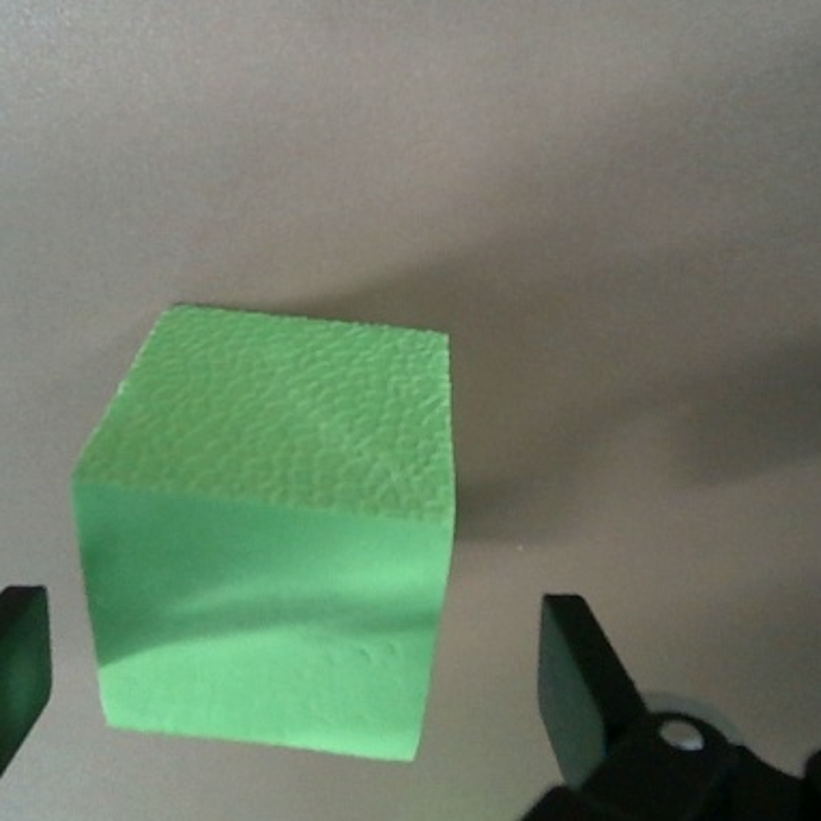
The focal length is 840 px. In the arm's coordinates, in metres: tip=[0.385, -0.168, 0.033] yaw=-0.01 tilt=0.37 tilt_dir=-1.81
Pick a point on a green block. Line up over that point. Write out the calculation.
Green block: pixel (267, 529)
Spot straight below the gripper: (296, 635)
Error right in the image ~ -0.001 m
Error up in the image ~ 0.039 m
Image right, in the arm's axes = (cos(yaw), sin(yaw)) = (cos(-0.01), sin(-0.01)) = (1.000, -0.010)
Image up, in the arm's axes = (-sin(yaw), cos(yaw)) = (0.010, 1.000)
Move = error right * image right + error up * image up = -0.001 * (1.000, -0.010) + 0.039 * (0.010, 1.000) = (-0.001, 0.039) m
Target = tip + move = (0.385, -0.168) + (-0.001, 0.039) = (0.384, -0.129) m
Length of the move = sqrt((-0.001)**2 + 0.039**2) = 0.039 m
Lined up already (within 0.02 m)? 0.039 >= 0.02, so no
